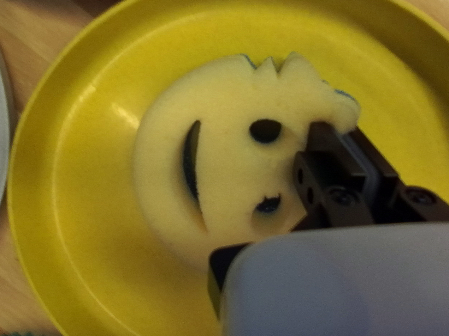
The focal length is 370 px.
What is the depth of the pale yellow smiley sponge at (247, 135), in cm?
17.0
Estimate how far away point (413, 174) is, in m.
0.191
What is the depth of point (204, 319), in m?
0.231
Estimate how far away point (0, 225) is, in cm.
24.0
